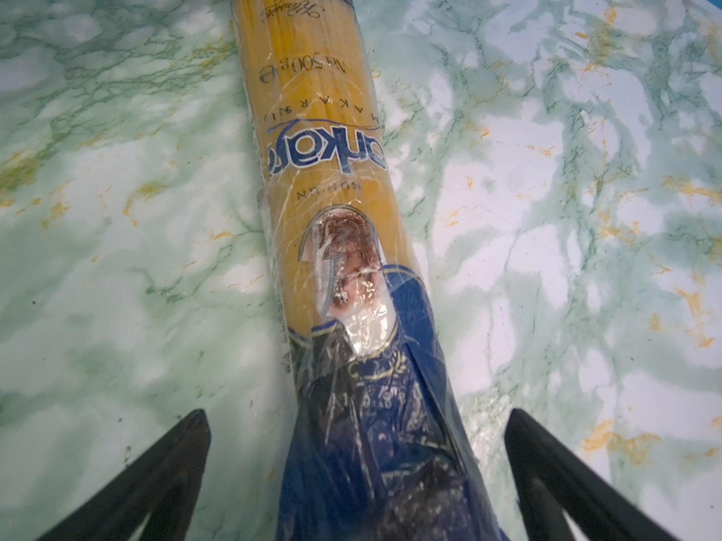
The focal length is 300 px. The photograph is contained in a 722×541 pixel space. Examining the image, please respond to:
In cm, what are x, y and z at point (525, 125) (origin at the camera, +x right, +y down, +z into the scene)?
(10.8, -9.0, 19.7)

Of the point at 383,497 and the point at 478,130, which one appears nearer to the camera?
the point at 383,497

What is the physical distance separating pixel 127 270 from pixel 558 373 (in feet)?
0.679

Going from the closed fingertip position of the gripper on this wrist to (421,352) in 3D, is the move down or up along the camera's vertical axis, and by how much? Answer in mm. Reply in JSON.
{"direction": "up", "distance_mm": 18}

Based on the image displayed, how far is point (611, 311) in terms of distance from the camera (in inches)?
6.60

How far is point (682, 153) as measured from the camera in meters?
0.213

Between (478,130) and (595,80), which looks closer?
(478,130)

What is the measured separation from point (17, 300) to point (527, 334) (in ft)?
0.747

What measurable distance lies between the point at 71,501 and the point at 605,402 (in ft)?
0.737

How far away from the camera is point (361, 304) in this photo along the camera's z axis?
0.111m

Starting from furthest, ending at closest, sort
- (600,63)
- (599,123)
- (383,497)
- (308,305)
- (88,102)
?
(600,63)
(599,123)
(88,102)
(308,305)
(383,497)

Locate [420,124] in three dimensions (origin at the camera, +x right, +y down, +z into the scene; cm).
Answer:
(3.6, -8.5, 18.3)

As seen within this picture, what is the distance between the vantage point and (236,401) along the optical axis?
0.127 m

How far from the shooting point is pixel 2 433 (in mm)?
112

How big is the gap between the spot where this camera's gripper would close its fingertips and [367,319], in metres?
0.032

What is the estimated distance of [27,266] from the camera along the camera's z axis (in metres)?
0.127

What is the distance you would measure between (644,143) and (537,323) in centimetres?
16.1

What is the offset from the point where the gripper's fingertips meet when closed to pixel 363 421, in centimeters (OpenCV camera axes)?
(0.3, -0.1, 0.1)

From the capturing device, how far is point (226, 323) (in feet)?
0.441

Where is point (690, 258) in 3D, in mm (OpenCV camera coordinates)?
(199, -7, 187)

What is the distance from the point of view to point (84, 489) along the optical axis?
112 millimetres

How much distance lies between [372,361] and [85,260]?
0.435ft

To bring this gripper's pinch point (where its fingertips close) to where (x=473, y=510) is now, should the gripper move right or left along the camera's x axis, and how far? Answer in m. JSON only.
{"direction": "right", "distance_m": 0.035}

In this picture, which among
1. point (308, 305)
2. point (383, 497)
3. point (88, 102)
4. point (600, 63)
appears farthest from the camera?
point (600, 63)

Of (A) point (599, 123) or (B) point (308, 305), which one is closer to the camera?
(B) point (308, 305)

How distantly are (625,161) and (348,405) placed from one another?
23.4 centimetres

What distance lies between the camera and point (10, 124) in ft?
0.466
